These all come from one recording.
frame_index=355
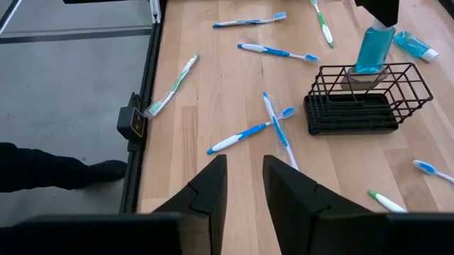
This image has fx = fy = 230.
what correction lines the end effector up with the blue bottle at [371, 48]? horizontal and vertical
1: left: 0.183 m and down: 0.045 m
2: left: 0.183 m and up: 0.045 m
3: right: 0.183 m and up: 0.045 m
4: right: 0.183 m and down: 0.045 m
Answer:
3
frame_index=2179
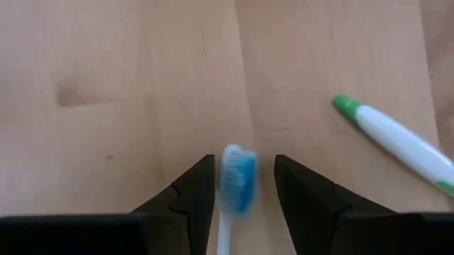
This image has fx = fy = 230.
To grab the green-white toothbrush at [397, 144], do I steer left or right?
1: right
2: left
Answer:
1
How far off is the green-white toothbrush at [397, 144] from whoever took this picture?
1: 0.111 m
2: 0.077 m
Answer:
1
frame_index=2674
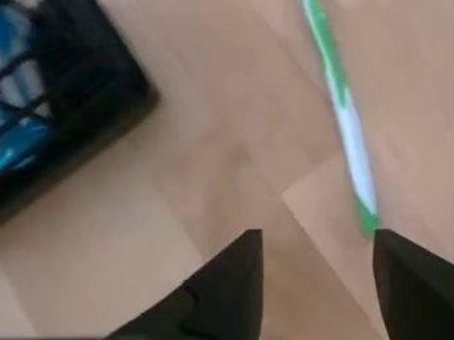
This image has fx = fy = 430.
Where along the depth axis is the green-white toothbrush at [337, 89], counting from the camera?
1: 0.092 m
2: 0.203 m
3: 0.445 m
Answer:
2
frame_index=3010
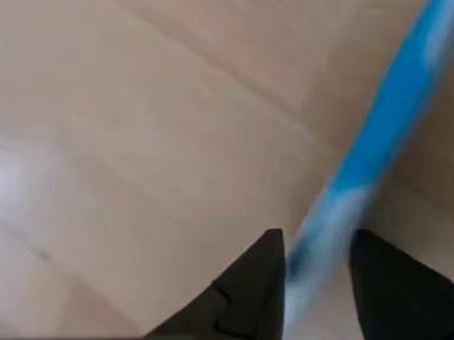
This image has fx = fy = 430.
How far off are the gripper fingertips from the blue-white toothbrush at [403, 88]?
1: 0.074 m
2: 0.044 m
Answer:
2
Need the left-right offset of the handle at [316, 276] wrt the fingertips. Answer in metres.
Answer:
Left: 0.002 m
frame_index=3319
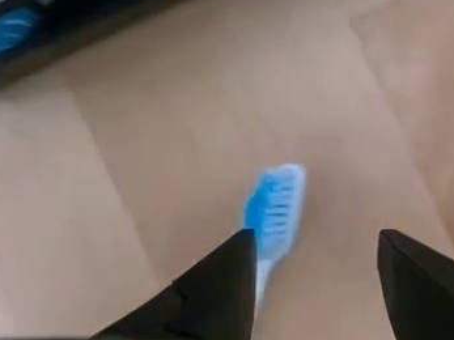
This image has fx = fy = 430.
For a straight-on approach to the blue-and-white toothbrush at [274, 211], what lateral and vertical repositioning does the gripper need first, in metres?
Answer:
Left: 0.013 m and up: 0.001 m
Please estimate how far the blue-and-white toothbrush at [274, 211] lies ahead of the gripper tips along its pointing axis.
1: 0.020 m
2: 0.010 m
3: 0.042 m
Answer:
1
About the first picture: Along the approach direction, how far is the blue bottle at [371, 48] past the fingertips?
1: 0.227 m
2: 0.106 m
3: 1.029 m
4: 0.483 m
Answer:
1
